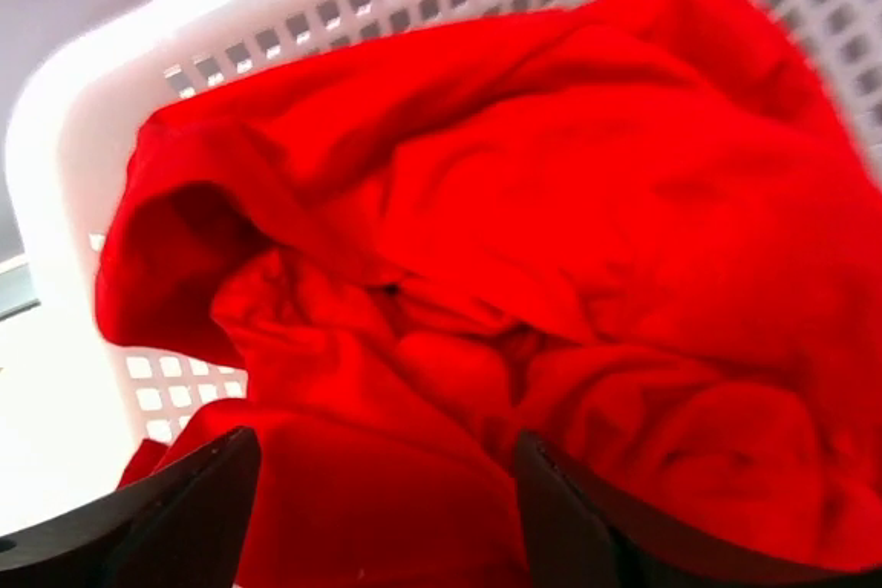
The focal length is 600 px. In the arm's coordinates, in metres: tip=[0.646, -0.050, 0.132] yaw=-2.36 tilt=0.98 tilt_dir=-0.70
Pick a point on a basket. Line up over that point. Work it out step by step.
Basket: pixel (58, 138)
Going straight down, the gripper lands at: (387, 443)
Offset right in the image ≈ -0.096 m
Offset up in the image ≈ 0.086 m
Image right, in the arm's axes = (cos(yaw), sin(yaw)) = (cos(-2.36), sin(-2.36)) = (-0.710, -0.704)
Image up, in the arm's axes = (-sin(yaw), cos(yaw)) = (0.704, -0.710)
Move = offset right × image right + offset up × image up = -0.096 × (-0.710, -0.704) + 0.086 × (0.704, -0.710) = (0.129, 0.007) m
New position = tip + move = (0.646, -0.050) + (0.129, 0.007) = (0.775, -0.043) m
Distance to move = √(0.129² + 0.007²) = 0.129 m
Lined up before the move (within 0.02 m)? 0.129 ≥ 0.02, so no
